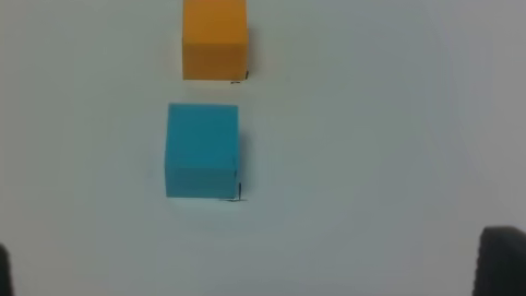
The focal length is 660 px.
Operator: From the wrist camera view, how far is the matte light-blue cube @ x=202, y=150 from the fingertips, in centimeters? No need to be exact. Tell me briefly.
Robot: I'd put it at 25 cm.
Operator: How far ahead of your fingertips is the matte orange cube @ x=215, y=35, counting only the way the gripper faces, in centimeters? No need to be exact. Tell me briefly.
Robot: Approximately 29 cm.
